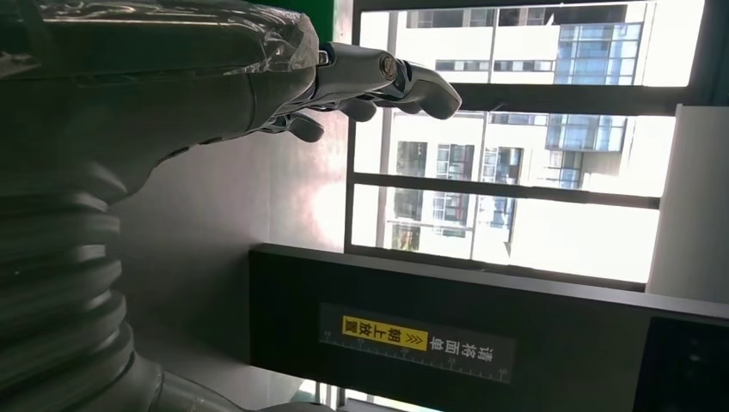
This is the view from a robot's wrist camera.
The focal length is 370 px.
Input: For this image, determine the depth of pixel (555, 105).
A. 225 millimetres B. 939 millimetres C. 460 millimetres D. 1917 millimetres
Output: D
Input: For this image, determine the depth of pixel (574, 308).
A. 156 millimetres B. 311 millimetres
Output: B
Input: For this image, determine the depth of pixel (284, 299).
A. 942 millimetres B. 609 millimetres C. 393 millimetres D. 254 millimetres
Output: C
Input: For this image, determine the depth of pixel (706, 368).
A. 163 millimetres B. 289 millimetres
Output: B
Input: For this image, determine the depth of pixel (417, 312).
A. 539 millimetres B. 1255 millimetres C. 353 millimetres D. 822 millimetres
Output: C
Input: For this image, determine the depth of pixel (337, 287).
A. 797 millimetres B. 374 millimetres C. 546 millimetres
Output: B
